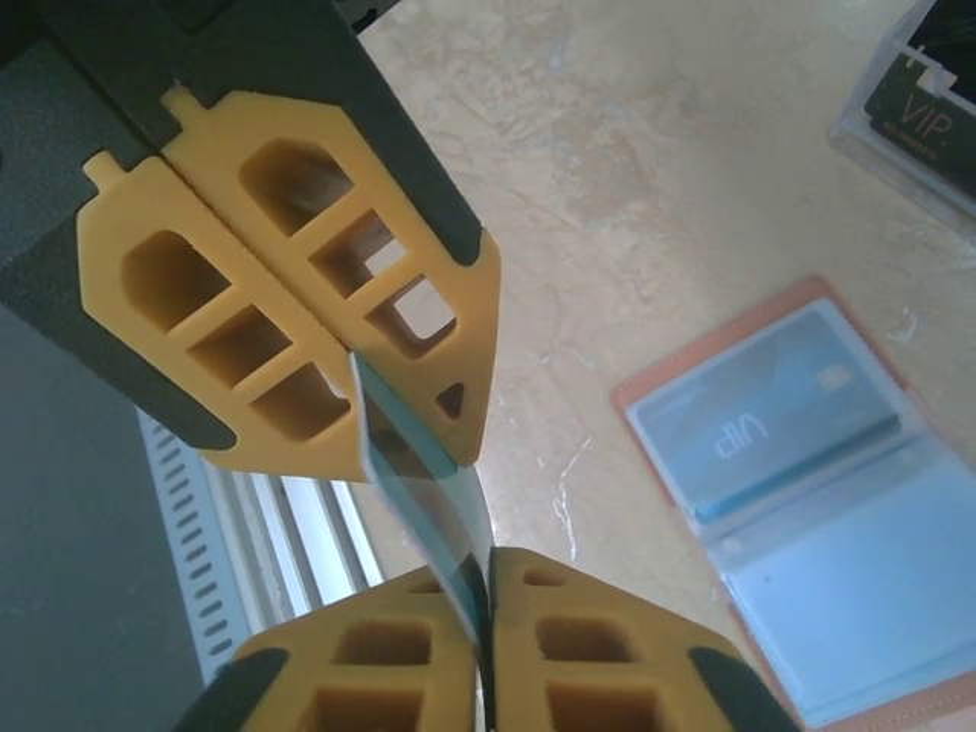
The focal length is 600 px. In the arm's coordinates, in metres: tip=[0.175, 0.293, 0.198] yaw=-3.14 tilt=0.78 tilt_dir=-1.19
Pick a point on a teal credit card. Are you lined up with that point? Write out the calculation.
Teal credit card: at (443, 519)
Going straight down, the gripper lands at: (639, 538)
Gap right in the picture ≈ 0.004 m
Gap up in the picture ≈ 0.009 m
Picture right, in the arm's axes = (cos(yaw), sin(yaw)) = (cos(-3.14), sin(-3.14)) = (-1.000, -0.002)
Picture up, in the arm's axes = (-sin(yaw), cos(yaw)) = (0.002, -1.000)
Move = gap right × picture right + gap up × picture up = 0.004 × (-1.000, -0.002) + 0.009 × (0.002, -1.000) = (-0.004, -0.009) m
Goal = tip + move = (0.175, 0.293) + (-0.004, -0.009) = (0.171, 0.284) m
Distance to move = √((-0.004)² + (-0.009)²) = 0.010 m
Lined up (within 0.02 m)? 0.010 < 0.02, so yes
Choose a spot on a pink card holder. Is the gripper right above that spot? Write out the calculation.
Pink card holder: at (824, 504)
Going straight down, the gripper lands at: (639, 538)
Gap right in the picture ≈ 0.072 m
Gap up in the picture ≈ 0.014 m
Picture right, in the arm's axes = (cos(yaw), sin(yaw)) = (cos(-3.14), sin(-3.14)) = (-1.000, -0.002)
Picture up, in the arm's axes = (-sin(yaw), cos(yaw)) = (0.002, -1.000)
Move = gap right × picture right + gap up × picture up = 0.072 × (-1.000, -0.002) + 0.014 × (0.002, -1.000) = (-0.072, -0.014) m
Goal = tip + move = (0.175, 0.293) + (-0.072, -0.014) = (0.103, 0.279) m
Distance to move = √((-0.072)² + (-0.014)²) = 0.073 m
Lined up (within 0.02 m)? 0.073 ≥ 0.02, so no
